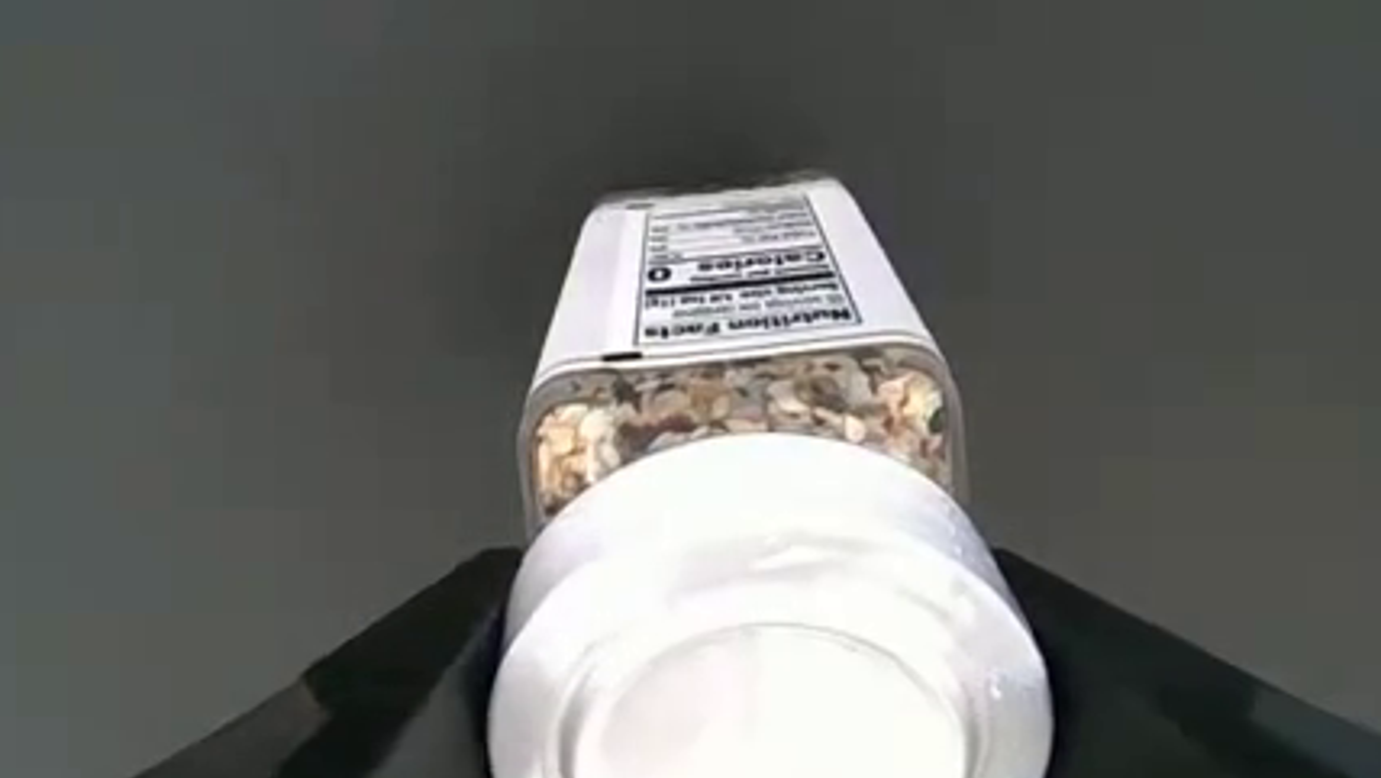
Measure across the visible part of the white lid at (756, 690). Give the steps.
Actual span ≈ 4.1 cm
Edges: (495, 690), (1047, 690)
Span in the image = 1047 − 495 = 552 px
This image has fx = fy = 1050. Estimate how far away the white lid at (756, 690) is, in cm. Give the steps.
Distance from the camera = focal length × actual span ÷ span in the image = 1050 × 4.1 ÷ 552 = 7.8 cm
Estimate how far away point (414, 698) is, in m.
0.074
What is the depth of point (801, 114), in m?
0.168
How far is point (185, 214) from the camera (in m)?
0.166
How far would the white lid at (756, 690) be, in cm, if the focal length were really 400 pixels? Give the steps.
Distance from the camera = focal length × actual span ÷ span in the image = 400 × 4.1 ÷ 552 = 3.0 cm
